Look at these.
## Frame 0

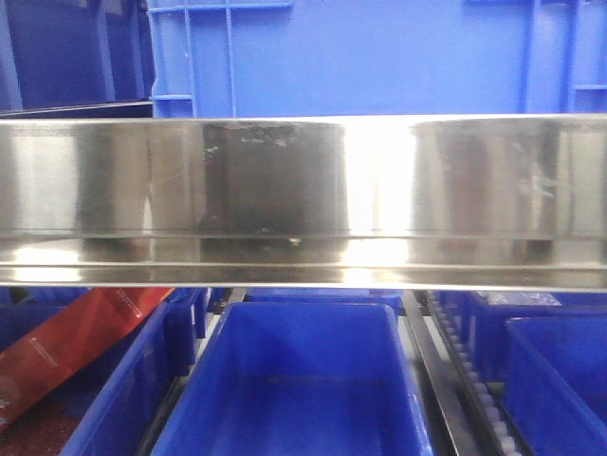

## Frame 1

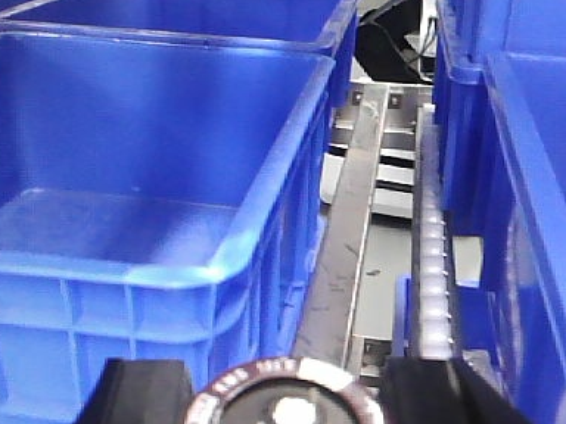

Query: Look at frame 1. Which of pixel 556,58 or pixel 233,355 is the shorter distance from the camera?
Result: Pixel 233,355
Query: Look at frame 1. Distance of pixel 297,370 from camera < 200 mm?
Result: Yep
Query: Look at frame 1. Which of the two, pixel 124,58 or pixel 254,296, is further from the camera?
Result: Pixel 124,58
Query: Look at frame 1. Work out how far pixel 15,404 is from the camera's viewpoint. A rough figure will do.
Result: ~312 mm
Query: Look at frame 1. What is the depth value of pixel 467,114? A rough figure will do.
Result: ~654 mm
